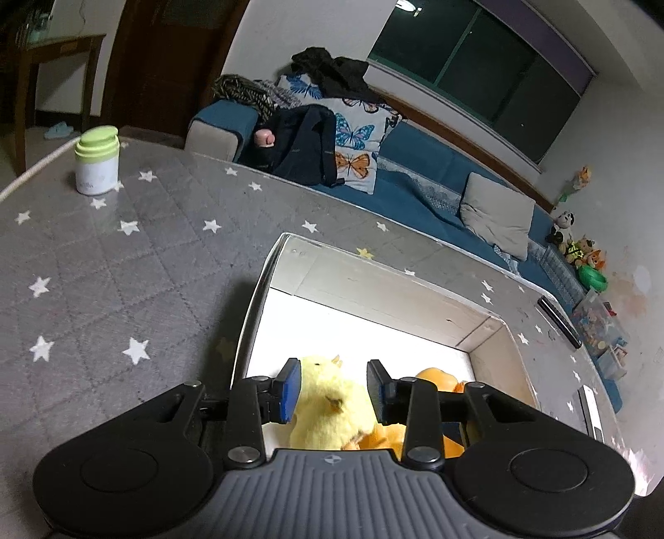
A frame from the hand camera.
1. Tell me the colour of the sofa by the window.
The sofa is blue.
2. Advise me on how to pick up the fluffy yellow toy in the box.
Grip it gently around its body and lift it straight up so it clears the sides of the box.
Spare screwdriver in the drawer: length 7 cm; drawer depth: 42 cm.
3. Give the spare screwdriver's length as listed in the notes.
7 cm
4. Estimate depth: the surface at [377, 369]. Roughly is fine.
138 millimetres.
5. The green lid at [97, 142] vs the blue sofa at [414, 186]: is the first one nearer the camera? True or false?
True.
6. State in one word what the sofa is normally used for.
Sitting
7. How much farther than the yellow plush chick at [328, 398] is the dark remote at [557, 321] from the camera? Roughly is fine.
412 millimetres.
